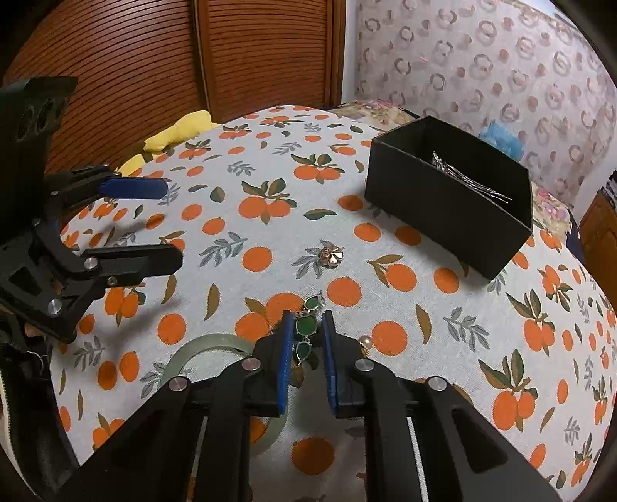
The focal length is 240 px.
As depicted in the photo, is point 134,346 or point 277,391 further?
point 134,346

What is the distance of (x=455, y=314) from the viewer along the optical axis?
12.9 cm

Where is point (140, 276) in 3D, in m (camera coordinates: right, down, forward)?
(-0.079, 0.007, 0.092)

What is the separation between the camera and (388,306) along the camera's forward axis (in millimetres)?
136

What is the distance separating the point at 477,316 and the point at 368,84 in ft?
7.583

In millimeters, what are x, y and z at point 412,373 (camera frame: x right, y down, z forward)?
(57, 62, 110)

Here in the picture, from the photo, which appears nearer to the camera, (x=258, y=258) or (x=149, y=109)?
(x=258, y=258)

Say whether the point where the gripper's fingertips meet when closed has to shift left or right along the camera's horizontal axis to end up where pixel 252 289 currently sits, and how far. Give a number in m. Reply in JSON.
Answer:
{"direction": "left", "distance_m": 0.035}

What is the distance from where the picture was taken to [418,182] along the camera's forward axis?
0.473 ft

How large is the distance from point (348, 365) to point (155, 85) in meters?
0.908

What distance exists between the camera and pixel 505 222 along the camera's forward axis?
10.8 cm

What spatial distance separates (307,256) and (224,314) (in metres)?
0.066

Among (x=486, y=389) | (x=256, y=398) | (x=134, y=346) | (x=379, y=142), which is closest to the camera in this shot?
(x=256, y=398)

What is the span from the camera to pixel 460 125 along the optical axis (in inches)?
54.92

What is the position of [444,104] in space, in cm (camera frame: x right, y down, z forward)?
(110.9, -125.5, 137.1)

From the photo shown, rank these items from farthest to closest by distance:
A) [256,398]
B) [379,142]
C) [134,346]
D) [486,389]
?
[379,142]
[134,346]
[486,389]
[256,398]

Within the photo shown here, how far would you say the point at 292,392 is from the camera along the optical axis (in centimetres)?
10.8

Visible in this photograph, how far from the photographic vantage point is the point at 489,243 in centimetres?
12.6

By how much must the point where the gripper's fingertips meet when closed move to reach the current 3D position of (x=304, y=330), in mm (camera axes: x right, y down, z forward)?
(-3, -1, -13)

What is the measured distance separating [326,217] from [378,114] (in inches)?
47.37

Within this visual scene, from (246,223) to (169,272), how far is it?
0.082m

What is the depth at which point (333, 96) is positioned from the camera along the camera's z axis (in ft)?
3.732

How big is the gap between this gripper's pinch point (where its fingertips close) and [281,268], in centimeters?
4.4

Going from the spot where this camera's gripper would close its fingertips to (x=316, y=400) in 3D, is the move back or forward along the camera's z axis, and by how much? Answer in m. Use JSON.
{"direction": "back", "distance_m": 0.024}

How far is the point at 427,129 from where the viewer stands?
8.13 inches

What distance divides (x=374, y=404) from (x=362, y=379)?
0.013m

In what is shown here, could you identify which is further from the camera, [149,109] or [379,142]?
[149,109]
